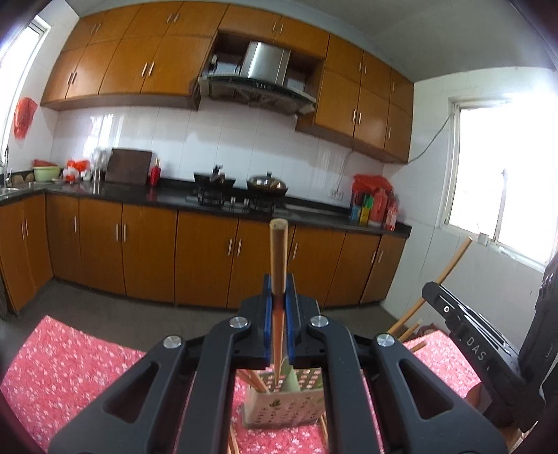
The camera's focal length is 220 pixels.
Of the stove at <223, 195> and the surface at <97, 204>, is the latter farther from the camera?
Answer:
no
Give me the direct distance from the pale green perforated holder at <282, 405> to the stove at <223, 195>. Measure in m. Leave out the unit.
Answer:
1.41
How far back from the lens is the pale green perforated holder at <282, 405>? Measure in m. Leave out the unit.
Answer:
0.21
